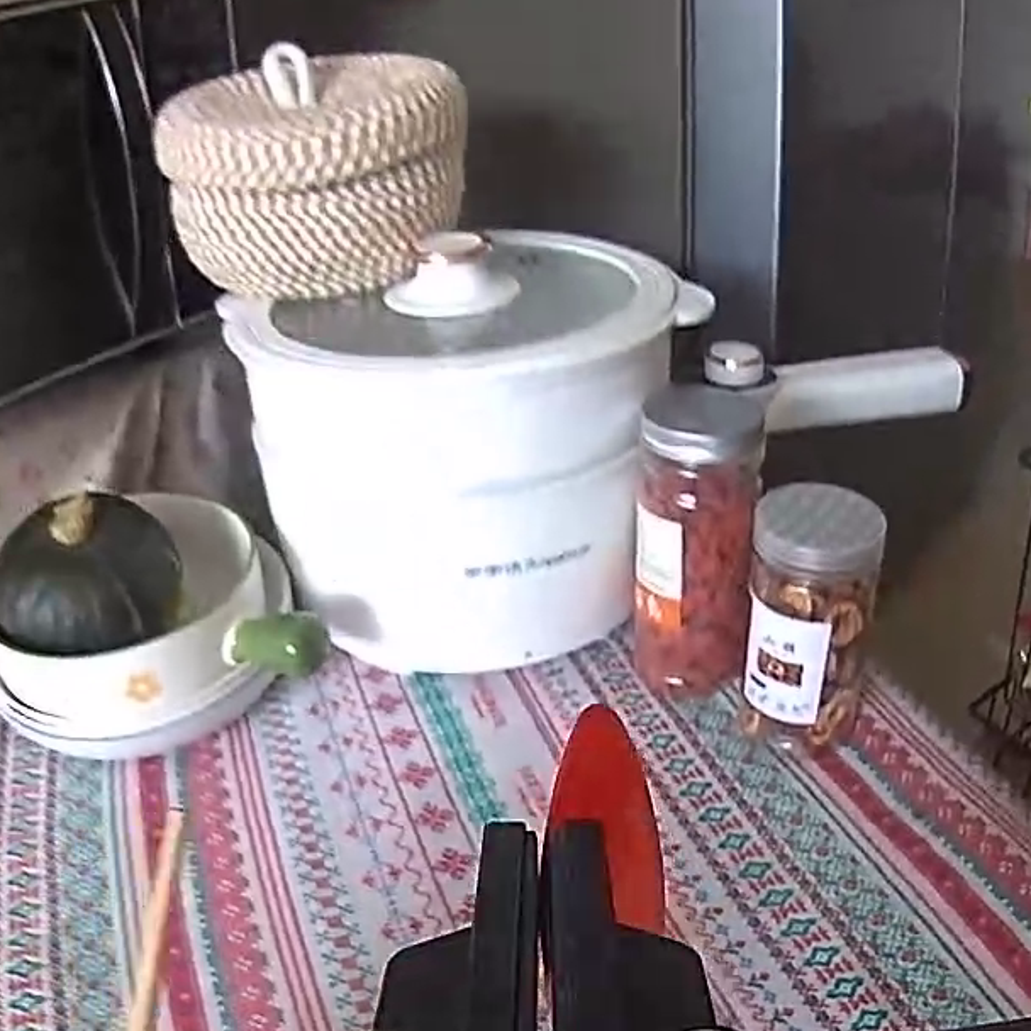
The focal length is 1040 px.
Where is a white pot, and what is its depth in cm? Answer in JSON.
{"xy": [450, 426], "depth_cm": 46.0}
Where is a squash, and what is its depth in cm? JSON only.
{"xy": [82, 579], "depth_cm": 46.9}
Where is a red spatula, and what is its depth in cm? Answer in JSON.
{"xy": [599, 785], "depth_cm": 13.7}
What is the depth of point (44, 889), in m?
0.43
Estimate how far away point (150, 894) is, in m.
0.43
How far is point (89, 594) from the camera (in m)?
0.47
